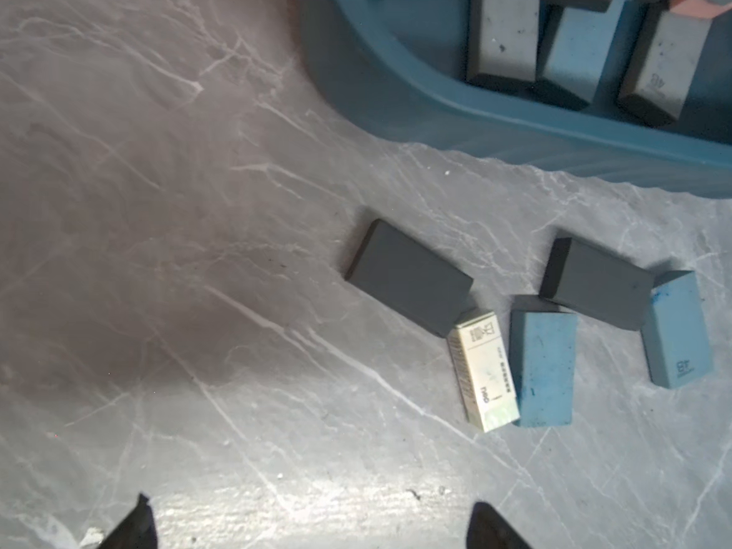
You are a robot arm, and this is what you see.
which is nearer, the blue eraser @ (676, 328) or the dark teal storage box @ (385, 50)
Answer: dark teal storage box
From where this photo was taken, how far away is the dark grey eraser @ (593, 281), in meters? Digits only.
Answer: 0.173
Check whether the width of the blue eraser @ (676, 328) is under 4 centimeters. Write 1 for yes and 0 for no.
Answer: 1
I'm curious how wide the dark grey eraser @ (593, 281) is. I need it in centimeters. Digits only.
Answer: 2.6
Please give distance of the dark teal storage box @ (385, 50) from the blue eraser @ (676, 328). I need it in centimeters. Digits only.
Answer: 18.0
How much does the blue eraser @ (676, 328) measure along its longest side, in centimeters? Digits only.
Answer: 4.6
